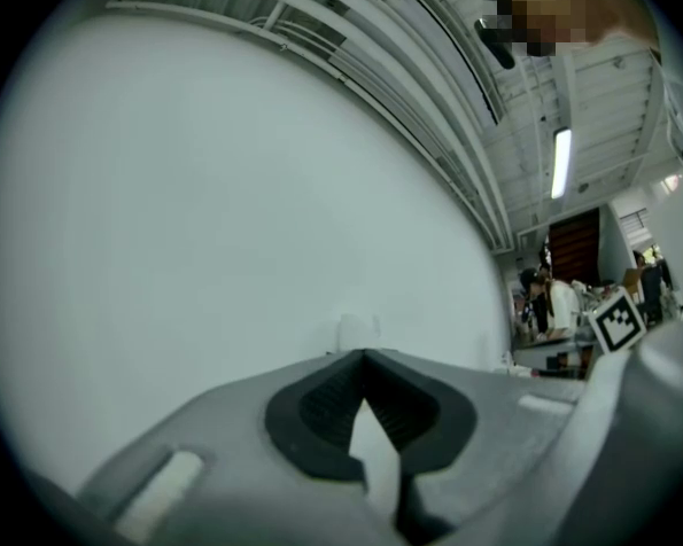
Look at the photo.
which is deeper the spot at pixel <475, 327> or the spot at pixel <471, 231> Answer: Between the spot at pixel <475, 327> and the spot at pixel <471, 231>, the object deeper in the scene is the spot at pixel <471, 231>.
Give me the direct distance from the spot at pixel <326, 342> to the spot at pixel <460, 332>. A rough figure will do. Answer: The segment joining the spot at pixel <326, 342> and the spot at pixel <460, 332> has a length of 1.08 m.
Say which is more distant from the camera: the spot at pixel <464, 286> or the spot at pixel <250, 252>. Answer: As for the spot at pixel <464, 286> and the spot at pixel <250, 252>, the farther away is the spot at pixel <464, 286>.
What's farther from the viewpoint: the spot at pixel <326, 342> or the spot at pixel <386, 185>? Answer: Of the spot at pixel <326, 342> and the spot at pixel <386, 185>, the more distant from the viewpoint is the spot at pixel <386, 185>.
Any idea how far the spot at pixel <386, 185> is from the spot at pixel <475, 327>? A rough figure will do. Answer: The Euclidean distance from the spot at pixel <386, 185> to the spot at pixel <475, 327> measures 1.44 m.
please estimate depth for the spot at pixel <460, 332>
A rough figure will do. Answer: The camera is separated from the spot at pixel <460, 332> by 1.04 m.
